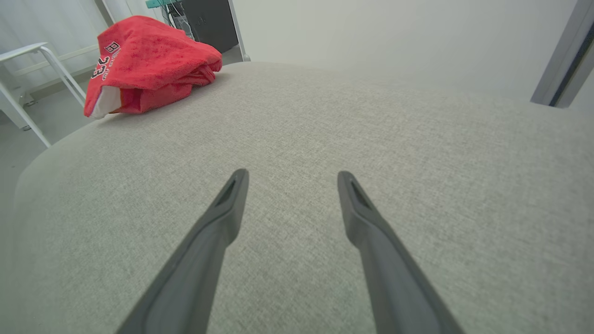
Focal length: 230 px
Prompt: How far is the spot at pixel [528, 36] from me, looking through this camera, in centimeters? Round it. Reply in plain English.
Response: The distance between the lens and the spot at pixel [528, 36] is 39 cm.

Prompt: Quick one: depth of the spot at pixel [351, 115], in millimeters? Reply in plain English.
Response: Relative to the camera, the spot at pixel [351, 115] sits at a depth of 247 mm.

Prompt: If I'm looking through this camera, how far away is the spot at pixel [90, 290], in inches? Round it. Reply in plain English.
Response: Relative to the camera, the spot at pixel [90, 290] sits at a depth of 6 in.

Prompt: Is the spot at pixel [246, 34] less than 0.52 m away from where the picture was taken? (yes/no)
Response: no

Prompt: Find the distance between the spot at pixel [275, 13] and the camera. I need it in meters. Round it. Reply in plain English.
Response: Looking through the camera, the spot at pixel [275, 13] is about 0.78 m away.

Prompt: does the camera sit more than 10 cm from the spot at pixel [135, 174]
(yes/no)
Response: yes

